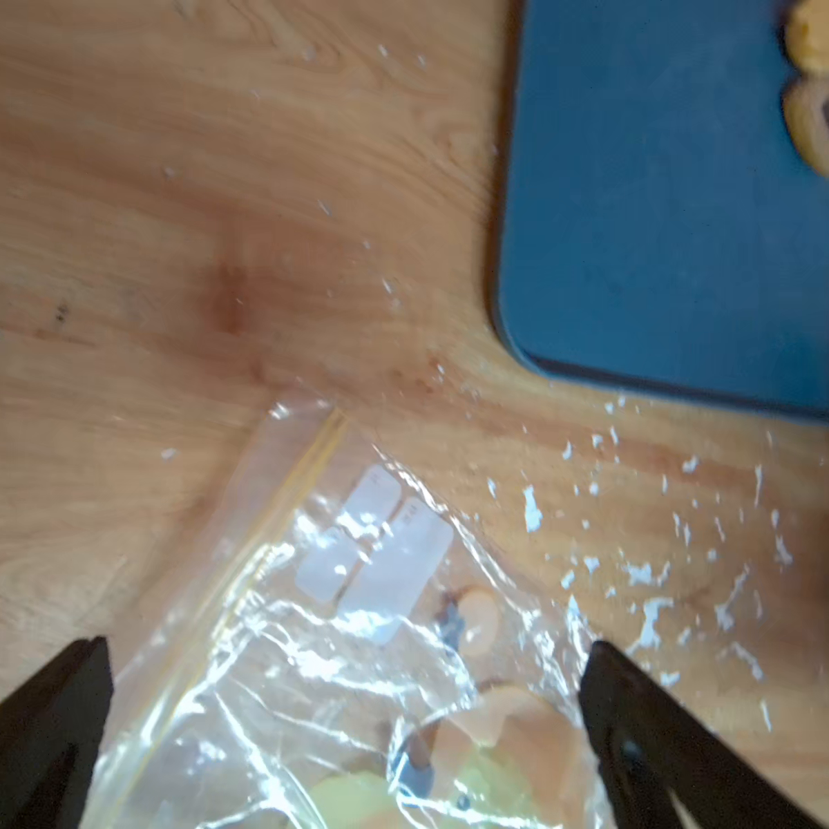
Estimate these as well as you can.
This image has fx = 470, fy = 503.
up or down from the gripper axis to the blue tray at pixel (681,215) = up
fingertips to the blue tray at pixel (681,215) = 10.3 inches
